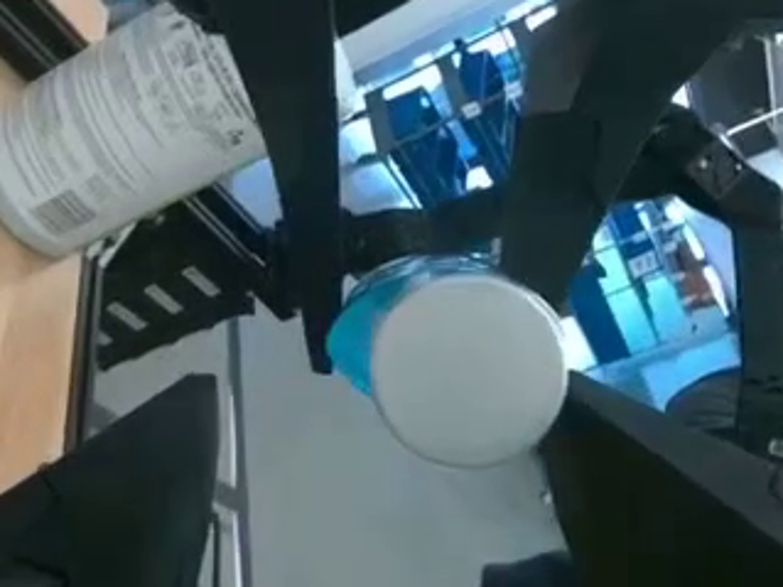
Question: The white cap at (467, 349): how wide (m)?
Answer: approximately 0.023 metres

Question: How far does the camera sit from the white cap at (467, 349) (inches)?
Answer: approximately 3.7 inches

